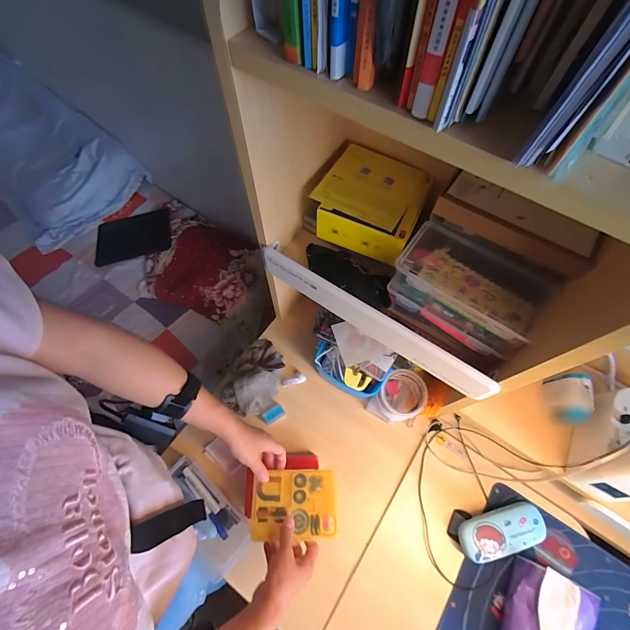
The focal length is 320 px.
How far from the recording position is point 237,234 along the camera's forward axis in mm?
1046

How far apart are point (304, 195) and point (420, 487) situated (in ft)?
1.891

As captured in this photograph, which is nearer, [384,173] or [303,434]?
[384,173]

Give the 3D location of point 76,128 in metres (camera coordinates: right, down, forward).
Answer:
(-0.867, -0.676, 1.169)

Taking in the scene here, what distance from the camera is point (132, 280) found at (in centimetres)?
106.5

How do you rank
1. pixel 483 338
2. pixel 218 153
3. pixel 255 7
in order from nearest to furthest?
pixel 255 7, pixel 483 338, pixel 218 153

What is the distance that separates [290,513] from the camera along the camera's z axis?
0.521 meters

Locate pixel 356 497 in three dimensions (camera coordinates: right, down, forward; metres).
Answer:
(0.080, 0.351, 0.620)

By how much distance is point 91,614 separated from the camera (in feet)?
0.667

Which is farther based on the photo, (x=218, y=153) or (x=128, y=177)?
(x=218, y=153)

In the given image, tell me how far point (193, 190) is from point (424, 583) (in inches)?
67.38

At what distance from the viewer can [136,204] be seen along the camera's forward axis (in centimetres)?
122.2

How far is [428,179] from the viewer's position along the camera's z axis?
0.486 metres

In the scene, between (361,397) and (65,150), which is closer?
(361,397)

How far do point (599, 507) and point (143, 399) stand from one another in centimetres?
72.0

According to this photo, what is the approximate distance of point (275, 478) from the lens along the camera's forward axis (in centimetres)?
54.7

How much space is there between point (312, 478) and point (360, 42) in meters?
0.573

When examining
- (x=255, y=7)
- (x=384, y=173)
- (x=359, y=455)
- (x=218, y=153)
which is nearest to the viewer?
(x=255, y=7)

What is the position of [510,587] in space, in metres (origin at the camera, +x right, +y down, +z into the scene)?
(0.326, 0.455, 0.538)

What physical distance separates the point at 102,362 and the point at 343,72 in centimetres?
37.5

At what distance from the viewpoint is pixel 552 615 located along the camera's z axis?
47.3cm

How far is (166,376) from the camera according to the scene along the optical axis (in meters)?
0.421

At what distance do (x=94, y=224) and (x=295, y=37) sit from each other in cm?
125.3
